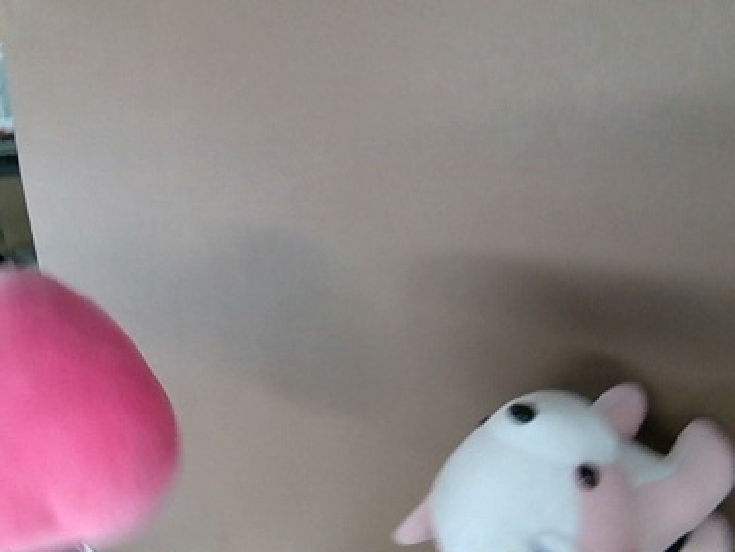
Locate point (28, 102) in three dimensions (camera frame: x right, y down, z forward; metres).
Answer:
(-0.563, -0.288, 1.229)

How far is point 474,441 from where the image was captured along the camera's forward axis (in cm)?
37.6

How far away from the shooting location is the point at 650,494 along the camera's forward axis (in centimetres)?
39.7

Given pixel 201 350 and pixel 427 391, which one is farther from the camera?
pixel 201 350

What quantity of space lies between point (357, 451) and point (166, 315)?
15.07 inches

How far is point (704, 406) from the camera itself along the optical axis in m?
0.435

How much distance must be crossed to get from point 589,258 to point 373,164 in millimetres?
206

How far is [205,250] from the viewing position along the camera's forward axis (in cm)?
85.6

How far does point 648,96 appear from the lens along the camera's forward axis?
42.7cm

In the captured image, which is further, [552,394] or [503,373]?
[503,373]

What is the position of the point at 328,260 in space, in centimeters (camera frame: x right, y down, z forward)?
(-3.6, -1.4, 67.9)

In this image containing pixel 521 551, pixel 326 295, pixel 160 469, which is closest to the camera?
pixel 521 551

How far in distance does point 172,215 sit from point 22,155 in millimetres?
567

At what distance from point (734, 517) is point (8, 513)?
0.402 metres

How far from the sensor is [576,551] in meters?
0.341

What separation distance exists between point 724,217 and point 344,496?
1.515 feet

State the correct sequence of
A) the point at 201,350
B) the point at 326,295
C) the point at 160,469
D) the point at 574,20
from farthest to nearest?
the point at 201,350, the point at 326,295, the point at 574,20, the point at 160,469

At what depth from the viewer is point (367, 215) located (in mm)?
628

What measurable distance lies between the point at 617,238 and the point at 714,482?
0.482 ft

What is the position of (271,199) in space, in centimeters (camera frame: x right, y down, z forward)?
(-9.3, -7.3, 73.1)

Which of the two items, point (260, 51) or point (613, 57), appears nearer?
point (613, 57)

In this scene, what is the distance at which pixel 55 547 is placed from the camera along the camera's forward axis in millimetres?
397

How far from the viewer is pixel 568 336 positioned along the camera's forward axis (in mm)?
497
